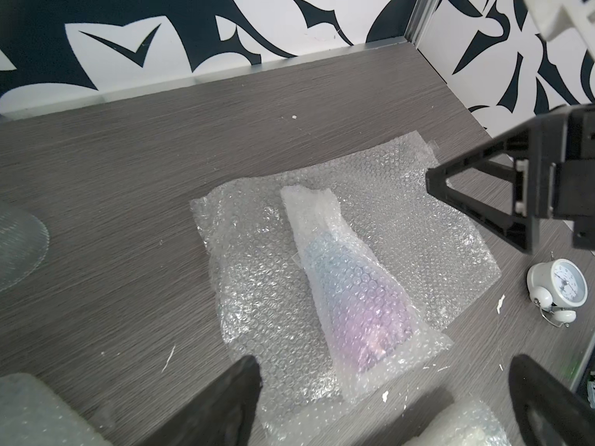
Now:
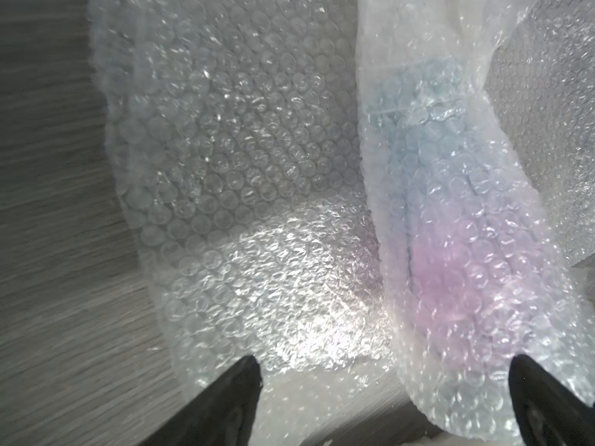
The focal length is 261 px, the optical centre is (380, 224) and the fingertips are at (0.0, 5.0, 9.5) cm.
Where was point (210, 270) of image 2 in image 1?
[259, 355]
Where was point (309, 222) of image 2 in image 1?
[302, 317]
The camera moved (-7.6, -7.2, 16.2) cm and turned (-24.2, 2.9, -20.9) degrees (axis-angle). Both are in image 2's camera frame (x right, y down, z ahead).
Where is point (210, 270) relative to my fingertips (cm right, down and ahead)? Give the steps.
In image 1: (259, 355)
Lens distortion: small, but non-square pixels can throw off triangulation
Depth by eye ≈ 14.4 cm
Right of the camera = (x - centre x) · depth / focal length = (210 - 380) · 14.4 / 261 = -9.4 cm
Down from the camera = (y - centre y) · depth / focal length = (270 - 224) · 14.4 / 261 = 2.5 cm
Offset = (right, down, depth) - fingertips = (-9.4, 2.5, 14.4) - (0.0, 5.0, 9.5) = (-9.4, -2.5, 4.9) cm
Is that point where the fingertips would close? no
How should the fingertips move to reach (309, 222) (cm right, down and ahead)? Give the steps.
In image 1: (302, 317)
Lens distortion: small, but non-square pixels can throw off triangulation
Depth by eye ≈ 16.4 cm
Right of the camera = (x - centre x) · depth / focal length = (309 - 380) · 16.4 / 261 = -4.5 cm
Down from the camera = (y - centre y) · depth / focal length = (222 - 224) · 16.4 / 261 = -0.1 cm
Offset = (right, down, depth) - fingertips = (-4.5, -0.1, 16.4) - (0.0, 5.0, 9.5) = (-4.5, -5.1, 6.9) cm
Is that point where the fingertips would close? no
